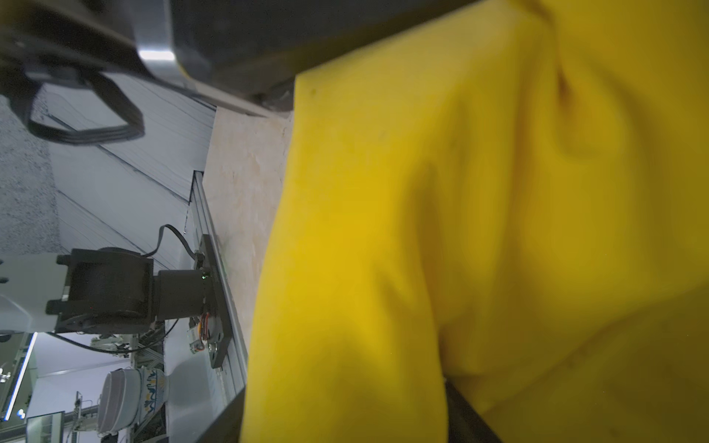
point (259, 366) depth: 61 millimetres
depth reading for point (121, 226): 554 millimetres
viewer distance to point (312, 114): 62 millimetres
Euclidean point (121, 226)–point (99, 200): 68 millimetres
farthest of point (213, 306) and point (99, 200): point (99, 200)
